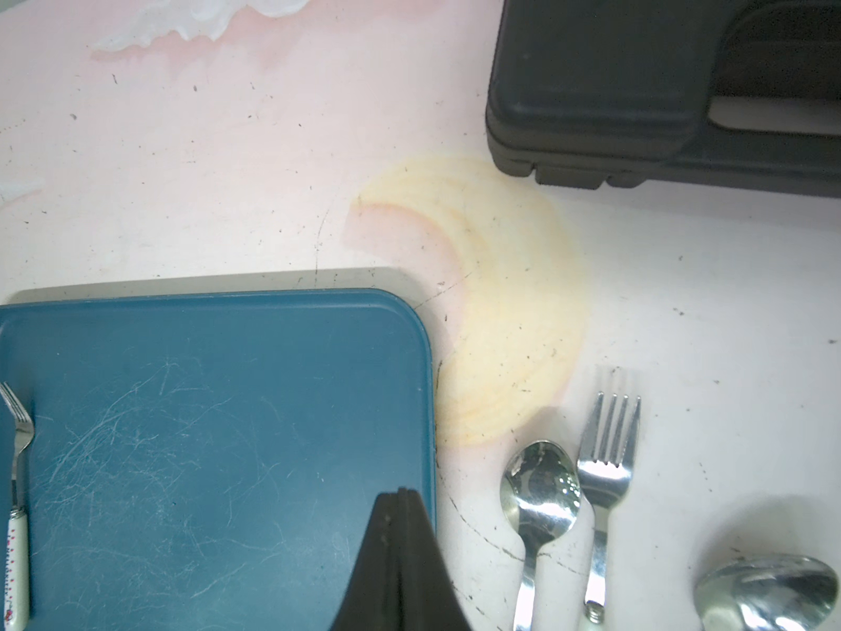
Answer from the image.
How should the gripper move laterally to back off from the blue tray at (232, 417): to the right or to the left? Right.
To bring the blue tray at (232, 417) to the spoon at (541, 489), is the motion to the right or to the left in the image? Right.
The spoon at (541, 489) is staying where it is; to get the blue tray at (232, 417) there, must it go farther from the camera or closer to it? Closer.
